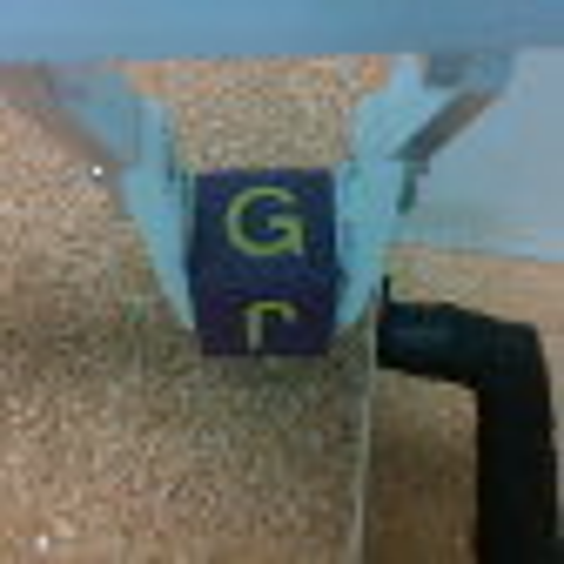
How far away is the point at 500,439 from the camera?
0.264 metres

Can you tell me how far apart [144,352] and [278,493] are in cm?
5.8

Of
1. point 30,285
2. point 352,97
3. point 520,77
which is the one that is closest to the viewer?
point 30,285

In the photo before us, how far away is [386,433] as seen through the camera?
1.421ft

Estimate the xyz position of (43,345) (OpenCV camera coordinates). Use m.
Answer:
(-0.073, 0.019, 0.211)

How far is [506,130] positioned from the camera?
41.7 cm

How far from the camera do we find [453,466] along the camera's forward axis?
417 mm

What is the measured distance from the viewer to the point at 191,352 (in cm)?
21.0

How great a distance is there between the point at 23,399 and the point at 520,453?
173mm

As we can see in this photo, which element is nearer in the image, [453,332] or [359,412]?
[359,412]

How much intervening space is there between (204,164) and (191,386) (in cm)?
8.6

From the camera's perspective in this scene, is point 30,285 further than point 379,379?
No

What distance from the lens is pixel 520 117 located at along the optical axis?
1.337 feet

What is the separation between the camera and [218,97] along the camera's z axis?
0.888ft

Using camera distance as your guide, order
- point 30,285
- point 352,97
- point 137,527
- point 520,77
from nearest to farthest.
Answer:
point 137,527
point 30,285
point 352,97
point 520,77

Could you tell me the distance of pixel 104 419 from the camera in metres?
0.199

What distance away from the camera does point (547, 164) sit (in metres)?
0.435

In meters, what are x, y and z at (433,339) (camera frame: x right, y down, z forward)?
(0.058, 0.023, 0.286)

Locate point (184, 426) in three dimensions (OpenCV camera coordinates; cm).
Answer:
(-2.9, 4.0, 19.8)

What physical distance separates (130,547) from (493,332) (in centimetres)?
16.8

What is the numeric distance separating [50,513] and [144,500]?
24mm

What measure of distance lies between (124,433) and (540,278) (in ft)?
1.208

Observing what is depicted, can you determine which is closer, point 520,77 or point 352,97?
point 352,97
